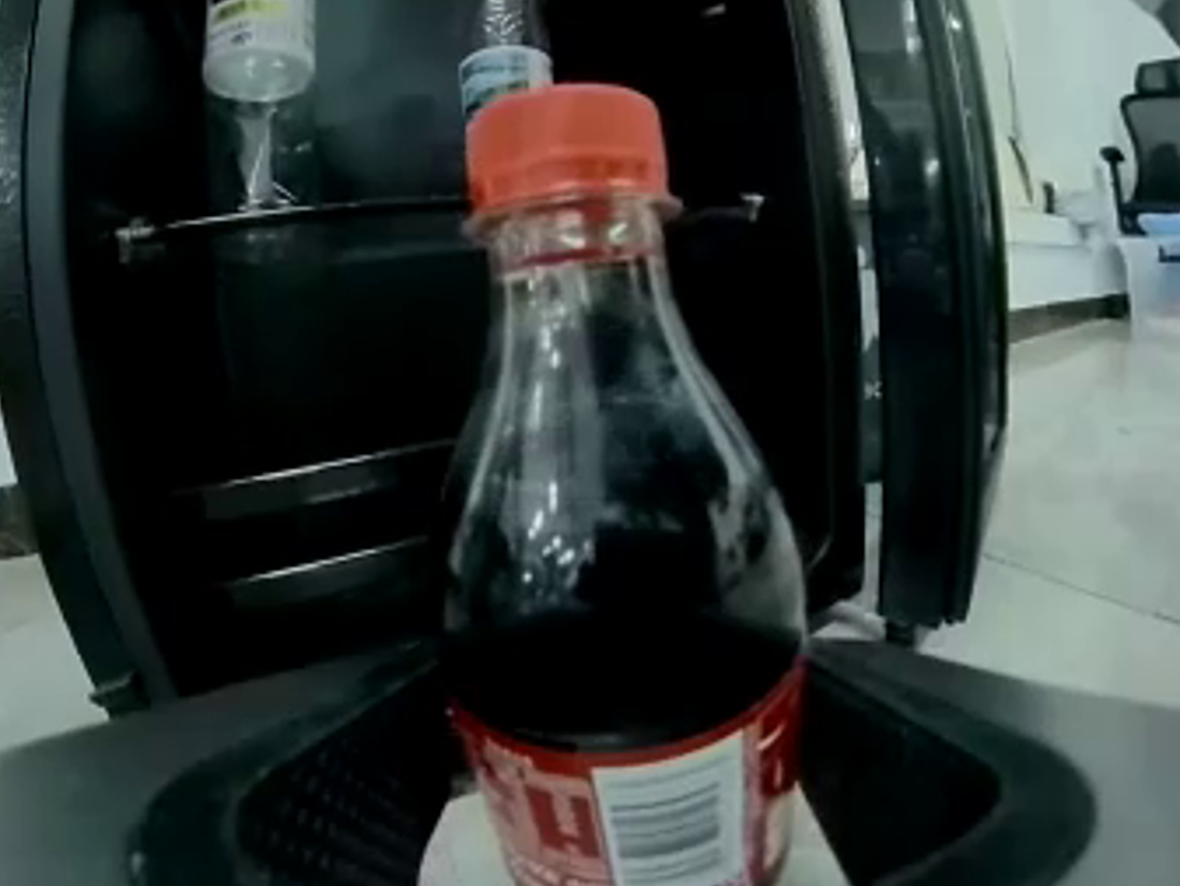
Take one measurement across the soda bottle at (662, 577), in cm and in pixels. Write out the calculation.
Actual span ≈ 5.2 cm
Edges: (451, 567), (801, 585)
Apparent span = √((801 − 451)² + (585 − 567)²) = 350 px
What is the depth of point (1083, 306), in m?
1.683
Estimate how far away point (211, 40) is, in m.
0.210
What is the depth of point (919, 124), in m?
0.220
